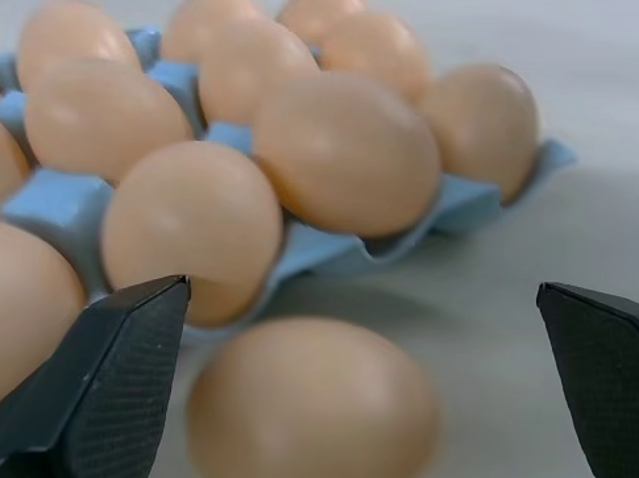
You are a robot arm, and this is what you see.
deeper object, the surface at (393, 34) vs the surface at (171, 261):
the surface at (393, 34)
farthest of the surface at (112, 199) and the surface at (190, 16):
the surface at (190, 16)
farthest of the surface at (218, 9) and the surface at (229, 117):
the surface at (218, 9)
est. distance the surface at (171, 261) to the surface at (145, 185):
19 mm
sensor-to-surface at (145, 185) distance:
118 mm
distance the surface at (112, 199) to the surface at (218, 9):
96 mm
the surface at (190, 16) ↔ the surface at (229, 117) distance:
55 mm
